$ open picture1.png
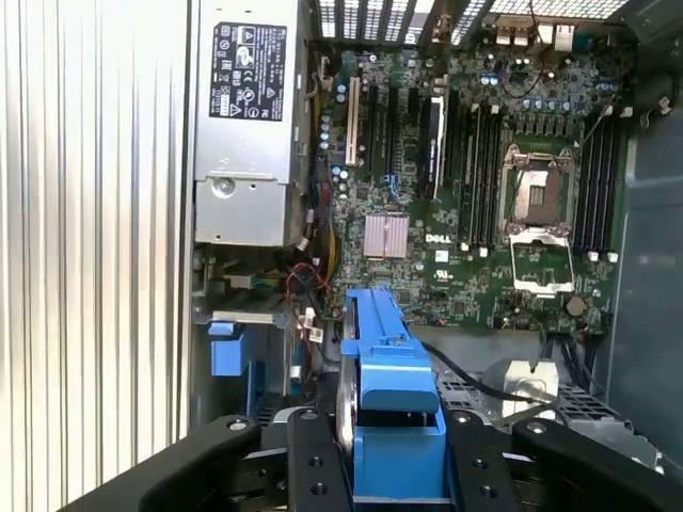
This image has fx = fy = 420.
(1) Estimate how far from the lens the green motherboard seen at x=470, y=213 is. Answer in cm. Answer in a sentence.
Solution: Looking through the camera, the green motherboard seen at x=470, y=213 is about 44.3cm away.
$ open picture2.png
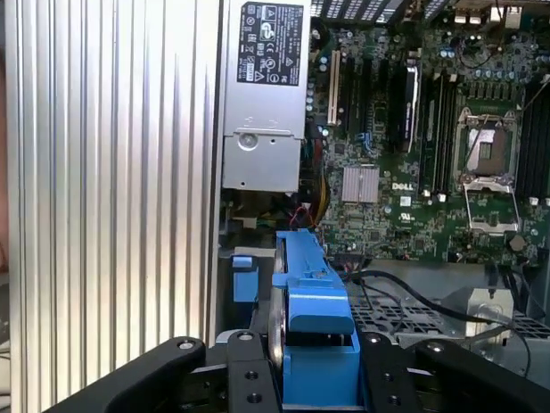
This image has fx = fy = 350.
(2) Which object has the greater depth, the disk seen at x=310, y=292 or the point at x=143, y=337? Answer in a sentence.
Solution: Comparing the disk seen at x=310, y=292 with the point at x=143, y=337, the object at greater depth is the point at x=143, y=337.
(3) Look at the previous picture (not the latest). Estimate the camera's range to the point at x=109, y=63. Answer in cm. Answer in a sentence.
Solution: The camera depth at the point at x=109, y=63 is 29.4cm.
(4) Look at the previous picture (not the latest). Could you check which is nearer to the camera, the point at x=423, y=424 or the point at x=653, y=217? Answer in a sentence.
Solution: Weighing the point at x=423, y=424 against the point at x=653, y=217 for camera distance, the nearer is the point at x=423, y=424.
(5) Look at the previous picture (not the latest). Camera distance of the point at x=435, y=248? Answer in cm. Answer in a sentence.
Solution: From the lens, the point at x=435, y=248 is about 45.1cm away.
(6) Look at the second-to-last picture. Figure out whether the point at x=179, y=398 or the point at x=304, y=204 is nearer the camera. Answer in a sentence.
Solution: Of the point at x=304, y=204 and the point at x=179, y=398, the one in front from the camera's view is the point at x=179, y=398.
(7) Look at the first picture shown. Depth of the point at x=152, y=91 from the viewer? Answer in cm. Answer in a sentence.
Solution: Seen from the camera, the point at x=152, y=91 lies at a depth of 29.3cm.
